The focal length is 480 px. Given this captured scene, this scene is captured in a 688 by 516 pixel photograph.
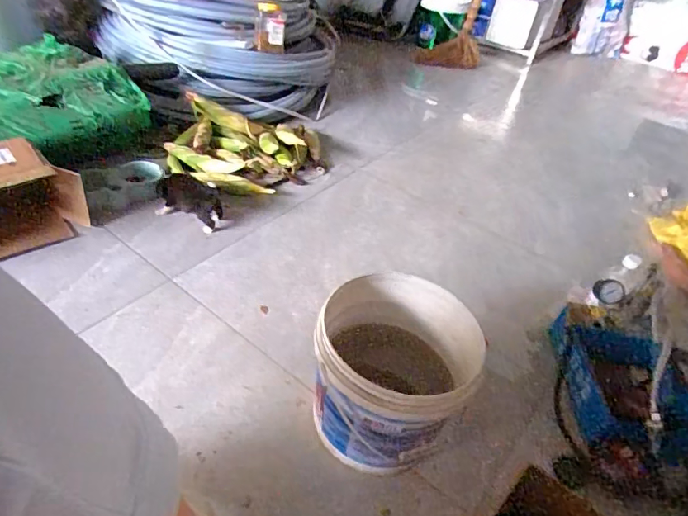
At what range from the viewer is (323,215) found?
4.503 feet

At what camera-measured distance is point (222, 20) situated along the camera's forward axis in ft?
5.04

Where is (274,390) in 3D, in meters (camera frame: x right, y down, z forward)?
(-0.139, 0.261, 0.949)

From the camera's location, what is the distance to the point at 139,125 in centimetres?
140.4

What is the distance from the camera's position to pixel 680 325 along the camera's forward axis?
4.414ft

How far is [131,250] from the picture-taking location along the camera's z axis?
1171 millimetres

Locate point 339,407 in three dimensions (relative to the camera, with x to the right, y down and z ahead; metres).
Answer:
(-0.009, 0.239, 0.780)

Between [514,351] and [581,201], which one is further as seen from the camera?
[581,201]

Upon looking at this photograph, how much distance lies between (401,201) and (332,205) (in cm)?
23.3

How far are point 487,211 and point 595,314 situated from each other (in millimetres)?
544

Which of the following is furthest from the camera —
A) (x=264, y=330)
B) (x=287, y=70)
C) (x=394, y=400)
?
(x=287, y=70)

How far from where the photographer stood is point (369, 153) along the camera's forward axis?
1.71 meters

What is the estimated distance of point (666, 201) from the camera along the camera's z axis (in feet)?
5.81

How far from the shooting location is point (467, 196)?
161.6 cm

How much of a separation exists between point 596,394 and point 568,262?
497 mm

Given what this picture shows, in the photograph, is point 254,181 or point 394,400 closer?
point 394,400

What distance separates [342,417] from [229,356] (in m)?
0.33

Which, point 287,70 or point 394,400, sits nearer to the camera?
point 394,400

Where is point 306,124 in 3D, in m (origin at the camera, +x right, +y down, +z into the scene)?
(-0.145, -0.496, 1.794)

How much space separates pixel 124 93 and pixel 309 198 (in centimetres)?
63.8

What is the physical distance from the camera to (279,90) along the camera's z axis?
1747 mm

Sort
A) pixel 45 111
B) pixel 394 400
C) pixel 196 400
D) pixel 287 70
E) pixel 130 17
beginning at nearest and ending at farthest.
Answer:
pixel 394 400 < pixel 196 400 < pixel 45 111 < pixel 130 17 < pixel 287 70

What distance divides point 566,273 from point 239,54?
3.907 feet
